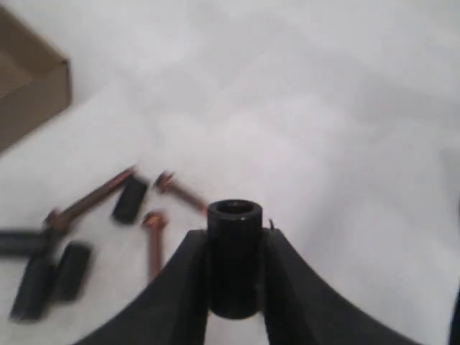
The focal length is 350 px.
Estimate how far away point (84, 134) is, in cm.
37.0
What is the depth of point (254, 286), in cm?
10.6
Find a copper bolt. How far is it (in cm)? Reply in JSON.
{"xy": [155, 222], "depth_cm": 32.4}
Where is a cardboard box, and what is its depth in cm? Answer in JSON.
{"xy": [27, 98], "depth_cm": 31.6}
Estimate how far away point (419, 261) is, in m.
0.389
